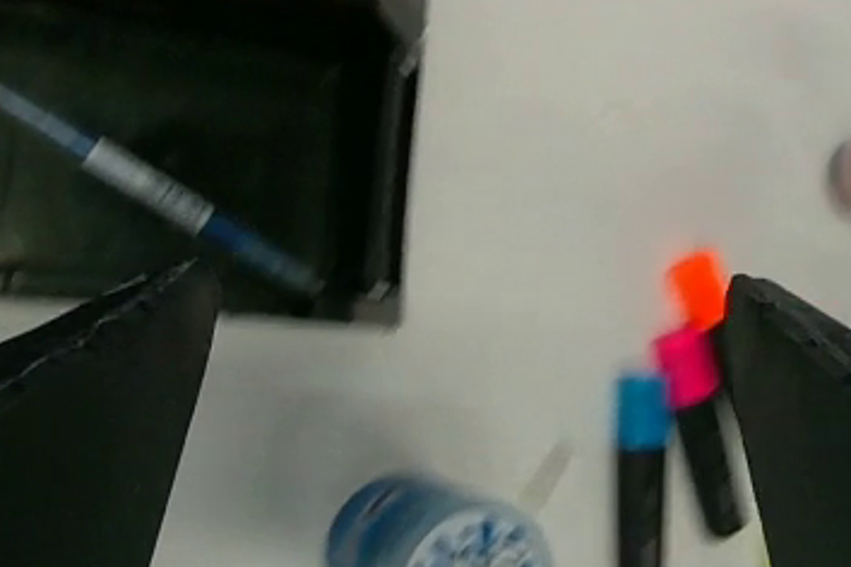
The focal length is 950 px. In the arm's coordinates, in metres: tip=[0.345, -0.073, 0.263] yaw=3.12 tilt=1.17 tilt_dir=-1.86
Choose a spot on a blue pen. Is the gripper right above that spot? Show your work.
Blue pen: at (114, 164)
Going straight down, the gripper lands at: (149, 340)
Gap right in the picture: about -0.018 m
Gap up in the picture: about 0.065 m
Picture right, in the arm's axes = (cos(yaw), sin(yaw)) = (cos(3.12), sin(3.12)) = (-1.000, 0.022)
Picture up, in the arm's axes = (-sin(yaw), cos(yaw)) = (-0.022, -1.000)
Move = gap right * picture right + gap up * picture up = -0.018 * (-1.000, 0.022) + 0.065 * (-0.022, -1.000) = (0.017, -0.065) m
Goal = tip + move = (0.345, -0.073) + (0.017, -0.065) = (0.362, -0.138) m
Length of the move = sqrt(0.017^2 + (-0.065)^2) = 0.067 m
Lined up (within 0.02 m)? 0.067 >= 0.02, so no
